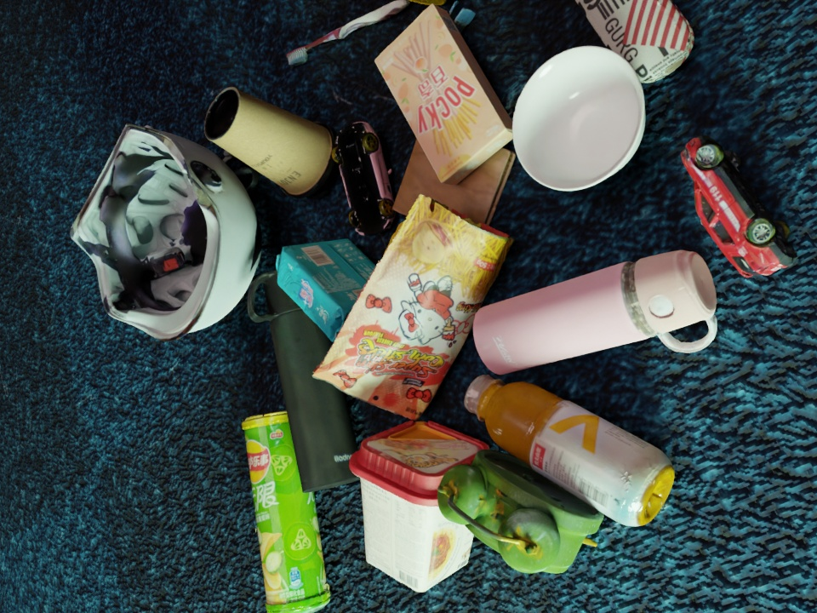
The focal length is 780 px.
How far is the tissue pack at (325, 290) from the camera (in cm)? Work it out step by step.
Opposite edges: (283, 246), (349, 312)
Physical size: about 9.7 cm
Size in pixels = sqrt((349 - 283)^2 + (312 - 246)^2) = 93 px
Distance = focal length * physical size / size in pixels = 780 * 9.7 / 93 = 81.4 cm
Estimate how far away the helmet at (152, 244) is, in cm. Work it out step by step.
Opposite edges: (209, 149), (118, 320)
Physical size: about 23.4 cm
Size in pixels = sqrt((209 - 118)^2 + (320 - 149)^2) = 194 px
Distance = focal length * physical size / size in pixels = 780 * 23.4 / 194 = 94.1 cm
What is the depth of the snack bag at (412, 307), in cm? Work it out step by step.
Opposite edges: (469, 220), (364, 400)
Physical size: about 19.9 cm
Size in pixels = sqrt((469 - 364)^2 + (400 - 220)^2) = 208 px
Distance = focal length * physical size / size in pixels = 780 * 19.9 / 208 = 74.6 cm
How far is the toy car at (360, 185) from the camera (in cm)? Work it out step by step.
Opposite edges: (351, 123), (378, 234)
Physical size: about 12.3 cm
Size in pixels = sqrt((378 - 351)^2 + (234 - 123)^2) = 114 px
Distance = focal length * physical size / size in pixels = 780 * 12.3 / 114 = 84.2 cm
